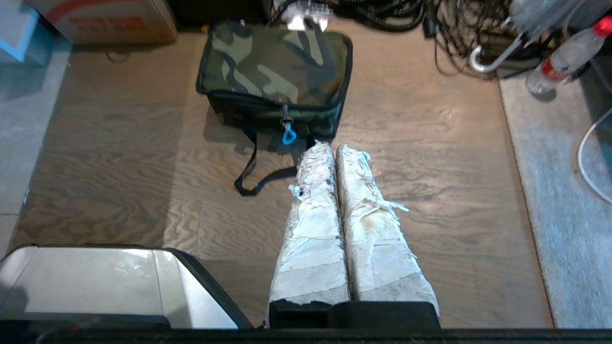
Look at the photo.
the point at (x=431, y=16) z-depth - 864 mm
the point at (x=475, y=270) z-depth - 671 mm
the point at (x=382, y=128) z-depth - 782 mm
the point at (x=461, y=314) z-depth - 645 mm
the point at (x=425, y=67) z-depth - 834 mm
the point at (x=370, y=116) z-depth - 794 mm
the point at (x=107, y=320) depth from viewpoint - 429 mm
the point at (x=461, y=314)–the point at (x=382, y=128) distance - 452 mm
